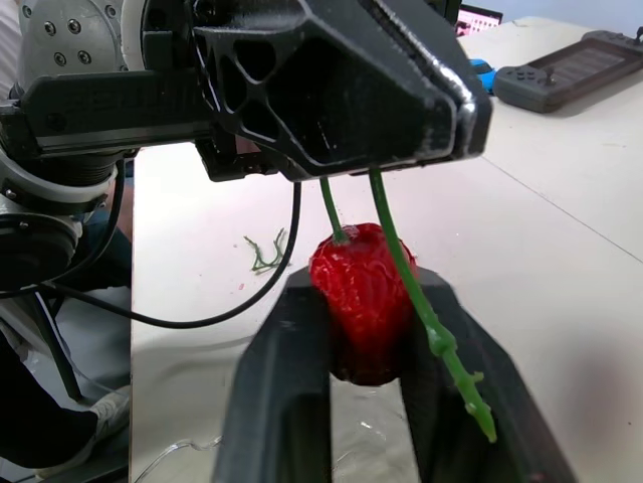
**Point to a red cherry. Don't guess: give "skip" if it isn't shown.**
359,302

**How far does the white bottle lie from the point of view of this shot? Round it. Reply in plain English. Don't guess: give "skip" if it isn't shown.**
skip

